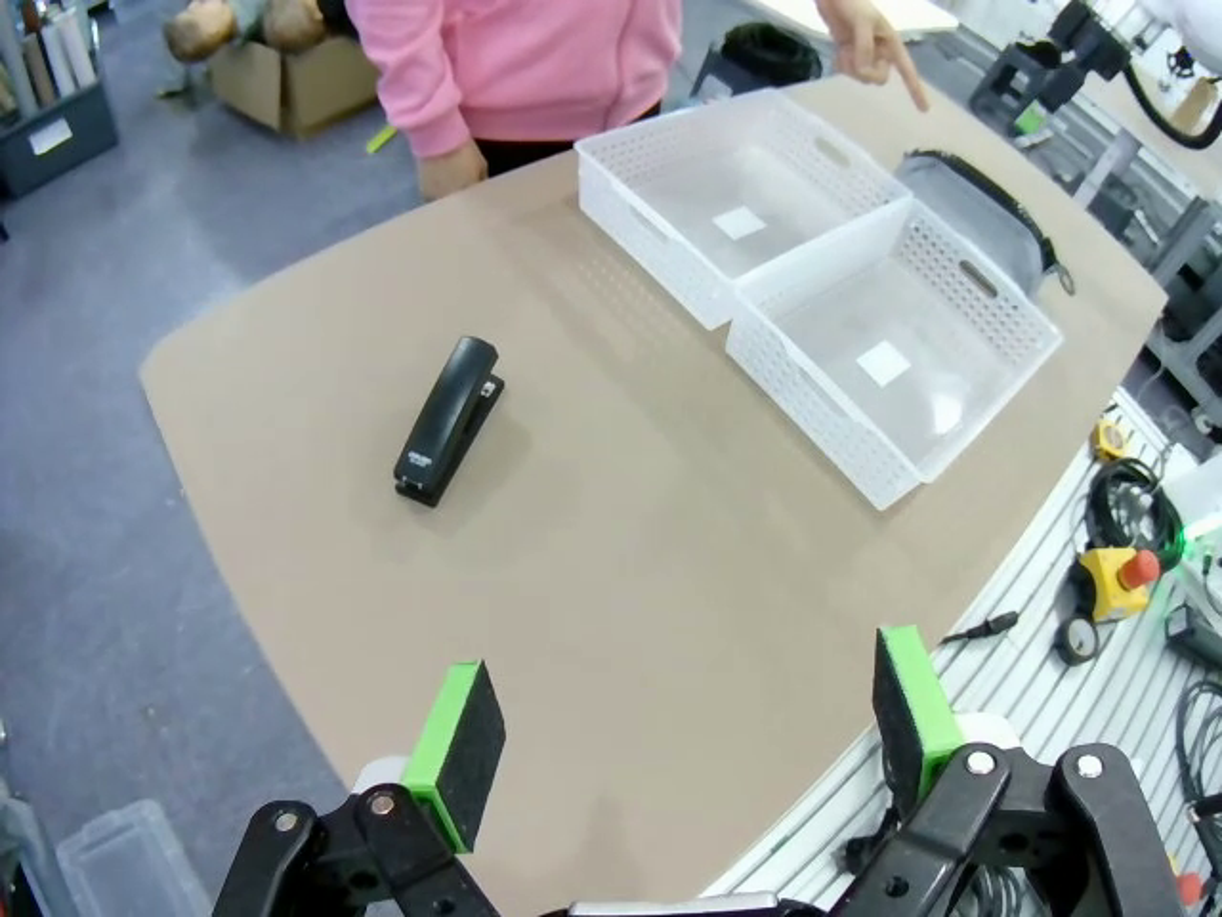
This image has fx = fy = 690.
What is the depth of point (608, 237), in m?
0.639
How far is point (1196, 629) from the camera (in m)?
0.633
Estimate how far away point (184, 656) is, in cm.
120.2
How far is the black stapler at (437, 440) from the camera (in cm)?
48.3
